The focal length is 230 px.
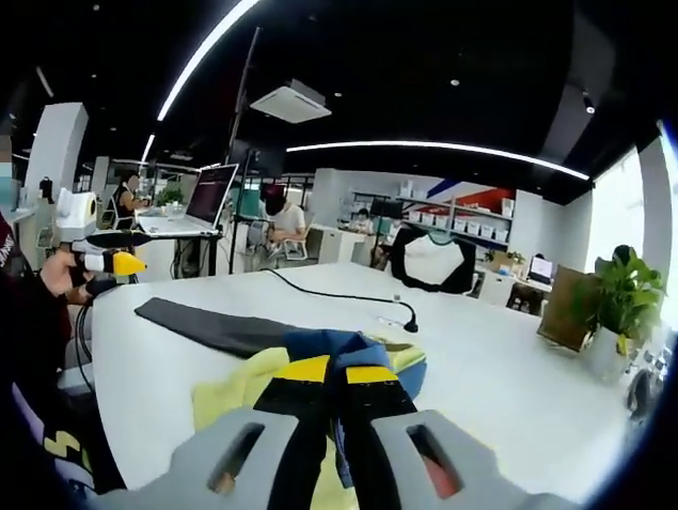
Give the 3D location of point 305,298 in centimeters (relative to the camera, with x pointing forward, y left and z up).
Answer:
(60.4, 9.0, -12.0)

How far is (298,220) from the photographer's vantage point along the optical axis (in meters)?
2.440

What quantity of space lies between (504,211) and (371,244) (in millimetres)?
3105

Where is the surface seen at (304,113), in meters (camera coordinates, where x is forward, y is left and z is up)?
(2.947, 0.520, 2.170)

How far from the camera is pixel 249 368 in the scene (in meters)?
0.243

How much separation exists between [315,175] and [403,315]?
6.830m

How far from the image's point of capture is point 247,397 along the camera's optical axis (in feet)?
0.714

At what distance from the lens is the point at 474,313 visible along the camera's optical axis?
699 mm

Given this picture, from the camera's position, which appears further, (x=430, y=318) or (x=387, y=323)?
(x=430, y=318)

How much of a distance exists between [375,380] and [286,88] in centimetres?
313.1

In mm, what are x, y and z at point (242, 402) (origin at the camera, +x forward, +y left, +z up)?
(207, 113, -175)

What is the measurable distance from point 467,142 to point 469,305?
379.3 cm

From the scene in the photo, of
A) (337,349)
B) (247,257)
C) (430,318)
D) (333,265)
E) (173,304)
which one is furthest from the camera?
(247,257)

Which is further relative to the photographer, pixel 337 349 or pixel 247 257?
pixel 247 257

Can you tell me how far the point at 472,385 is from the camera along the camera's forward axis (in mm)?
299

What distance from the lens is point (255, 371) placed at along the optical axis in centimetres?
24.8

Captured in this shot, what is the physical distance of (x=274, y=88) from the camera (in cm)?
230.4

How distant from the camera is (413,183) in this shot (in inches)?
209.65

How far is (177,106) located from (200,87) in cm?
91.1

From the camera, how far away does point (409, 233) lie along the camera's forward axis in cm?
121.0

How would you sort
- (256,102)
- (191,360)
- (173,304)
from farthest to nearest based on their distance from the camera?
(256,102)
(173,304)
(191,360)

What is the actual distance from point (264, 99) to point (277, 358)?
11.142 ft

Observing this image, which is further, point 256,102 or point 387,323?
point 256,102
